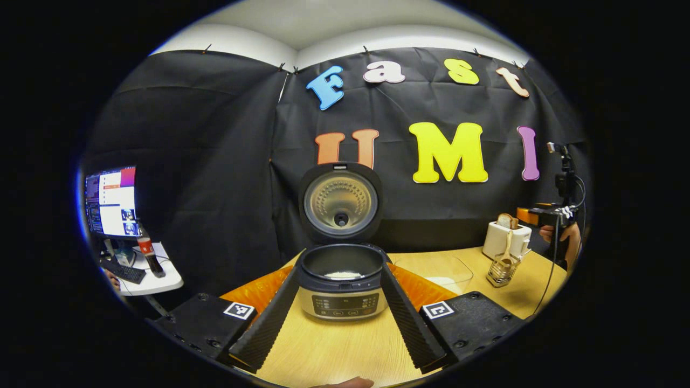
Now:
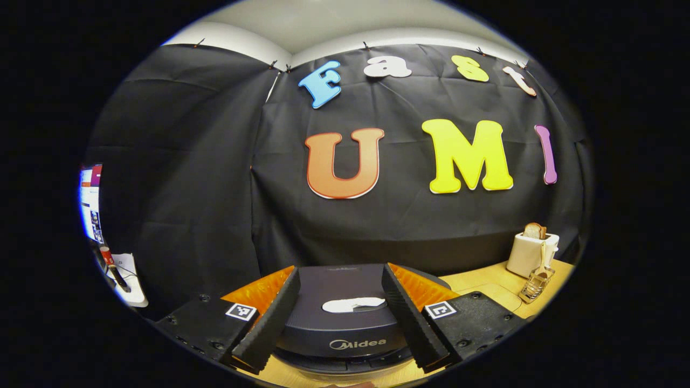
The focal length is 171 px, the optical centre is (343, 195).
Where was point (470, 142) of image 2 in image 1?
[449, 142]
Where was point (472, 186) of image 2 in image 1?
[449, 178]
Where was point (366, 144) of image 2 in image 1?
[364, 142]
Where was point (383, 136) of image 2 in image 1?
[378, 136]
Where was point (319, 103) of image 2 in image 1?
[326, 106]
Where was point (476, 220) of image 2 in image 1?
[452, 206]
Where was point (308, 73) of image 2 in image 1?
[314, 76]
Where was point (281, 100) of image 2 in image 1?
[292, 101]
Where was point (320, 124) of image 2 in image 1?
[327, 124]
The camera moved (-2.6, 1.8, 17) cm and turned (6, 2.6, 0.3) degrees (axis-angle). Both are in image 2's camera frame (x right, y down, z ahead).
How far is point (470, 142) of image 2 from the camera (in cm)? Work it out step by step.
Match in image 1: (449, 142)
Lens distortion: too large to triangulate
Estimated depth ~ 42.9 cm
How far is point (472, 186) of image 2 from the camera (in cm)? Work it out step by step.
Match in image 1: (449, 178)
Lens distortion: too large to triangulate
Estimated depth ~ 44.3 cm
